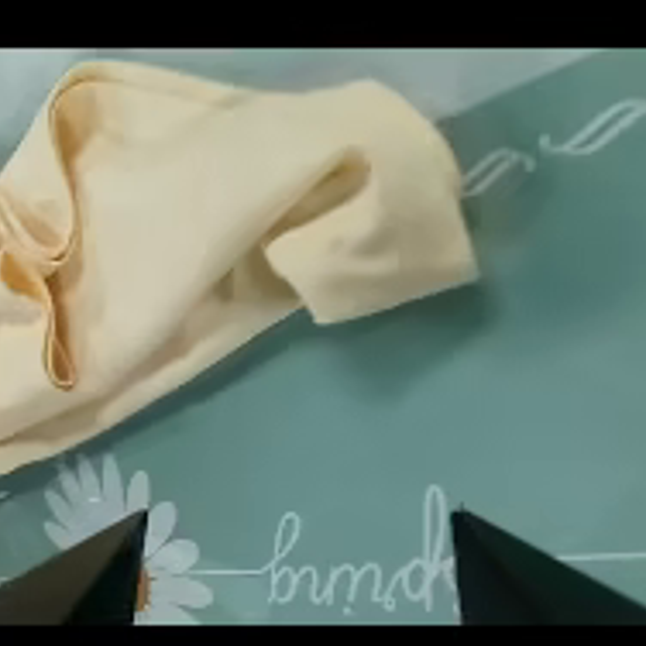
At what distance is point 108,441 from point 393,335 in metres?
0.16

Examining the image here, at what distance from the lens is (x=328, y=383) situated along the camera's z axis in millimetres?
280

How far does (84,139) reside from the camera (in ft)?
0.95

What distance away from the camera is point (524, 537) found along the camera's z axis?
0.806 ft

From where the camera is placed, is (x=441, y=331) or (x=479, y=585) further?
(x=441, y=331)

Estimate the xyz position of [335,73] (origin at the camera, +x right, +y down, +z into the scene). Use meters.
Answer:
(0.004, -0.079, 0.256)

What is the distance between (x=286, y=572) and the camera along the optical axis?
0.31 meters

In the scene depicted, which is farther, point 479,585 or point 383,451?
point 383,451

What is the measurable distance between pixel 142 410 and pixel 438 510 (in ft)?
0.47

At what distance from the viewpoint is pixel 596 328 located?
0.731ft

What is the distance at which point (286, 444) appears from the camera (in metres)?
0.30

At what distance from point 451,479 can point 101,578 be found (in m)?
0.14

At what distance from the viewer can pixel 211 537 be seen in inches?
12.89

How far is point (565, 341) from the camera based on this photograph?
0.23 metres

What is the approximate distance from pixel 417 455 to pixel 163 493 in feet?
0.43

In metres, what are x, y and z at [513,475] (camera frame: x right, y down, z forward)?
(0.059, 0.048, 0.244)

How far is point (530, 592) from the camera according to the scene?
14.7 cm

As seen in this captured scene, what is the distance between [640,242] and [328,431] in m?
0.12

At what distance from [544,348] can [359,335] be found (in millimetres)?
64

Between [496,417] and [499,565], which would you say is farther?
[496,417]

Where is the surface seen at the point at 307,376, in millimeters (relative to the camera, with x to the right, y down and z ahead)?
(-6, 19, 285)
